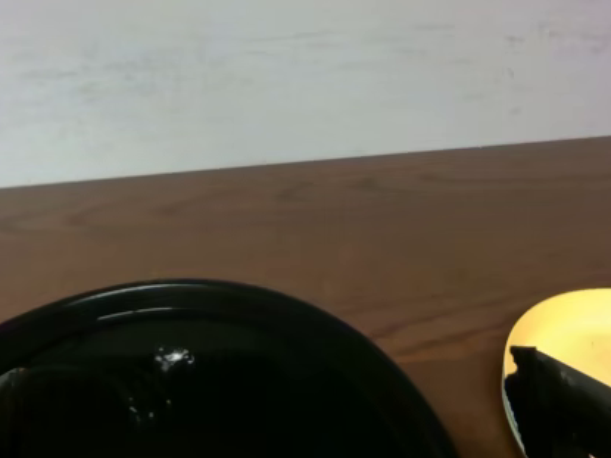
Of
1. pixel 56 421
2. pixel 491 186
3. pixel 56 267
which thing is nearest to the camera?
pixel 56 421

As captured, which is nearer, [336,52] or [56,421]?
[56,421]

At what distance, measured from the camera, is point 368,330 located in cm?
35.5

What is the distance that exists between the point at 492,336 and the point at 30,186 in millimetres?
567

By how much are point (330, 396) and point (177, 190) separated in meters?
0.349

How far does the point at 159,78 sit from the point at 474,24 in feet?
1.215

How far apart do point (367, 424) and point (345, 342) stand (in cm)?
5.9

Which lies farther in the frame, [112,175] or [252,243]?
[112,175]

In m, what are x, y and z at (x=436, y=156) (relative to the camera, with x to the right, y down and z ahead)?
(0.164, -0.091, 0.619)

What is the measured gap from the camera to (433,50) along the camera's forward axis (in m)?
0.573

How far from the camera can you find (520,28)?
57.6 cm

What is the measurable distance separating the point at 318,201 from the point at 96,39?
1.013 feet

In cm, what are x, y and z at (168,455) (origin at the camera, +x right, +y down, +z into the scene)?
(-7.8, 12.9, 26.5)

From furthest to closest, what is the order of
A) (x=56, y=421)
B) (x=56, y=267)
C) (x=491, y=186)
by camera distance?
(x=491, y=186) → (x=56, y=267) → (x=56, y=421)

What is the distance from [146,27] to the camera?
51.4 centimetres

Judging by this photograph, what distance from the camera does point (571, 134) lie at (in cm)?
65.2

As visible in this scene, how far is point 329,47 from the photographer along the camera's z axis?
553 millimetres

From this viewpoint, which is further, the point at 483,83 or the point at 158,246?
the point at 483,83

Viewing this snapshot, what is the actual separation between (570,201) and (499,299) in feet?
0.650

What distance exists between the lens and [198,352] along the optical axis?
13.03 inches

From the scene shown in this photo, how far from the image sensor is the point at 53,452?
26.5 centimetres

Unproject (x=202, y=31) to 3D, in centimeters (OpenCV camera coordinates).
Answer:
(-11.6, -22.1, 52.4)

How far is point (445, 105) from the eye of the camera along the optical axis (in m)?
0.609
